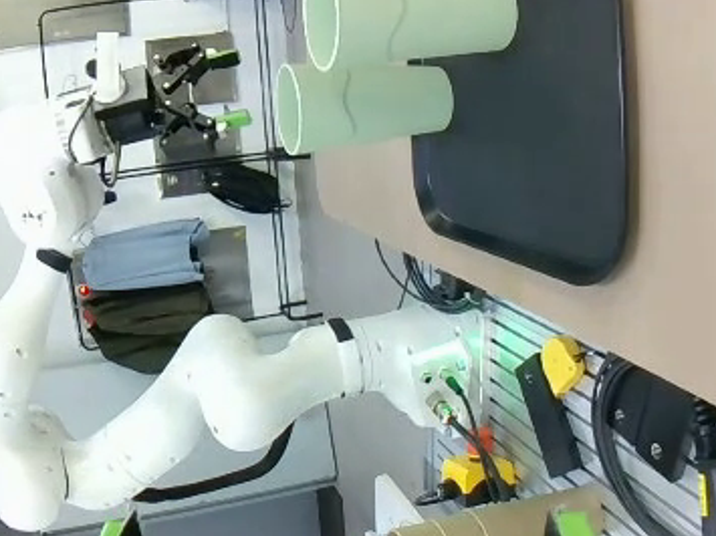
(1) Check: point (x=35, y=5) nearer than 30 ft to camera?
Solution: Yes
(2) Check: point (x=269, y=236) nearer than 6 ft to camera?
Solution: No
(3) Check: point (x=267, y=83) nearer than 10 ft to camera?
Solution: No
(4) Check: point (x=612, y=27) nearer than 3.6 ft to camera?
Solution: Yes
(5) Check: point (x=307, y=150) nearer than 3.8 ft to camera?
Solution: Yes
(6) Check: point (x=19, y=55) nearer than 30 ft to camera?
Solution: Yes
(7) Now find how far point (x=612, y=27) is from point (x=499, y=520). I need it in feet. Just the number.
Solution: 1.7
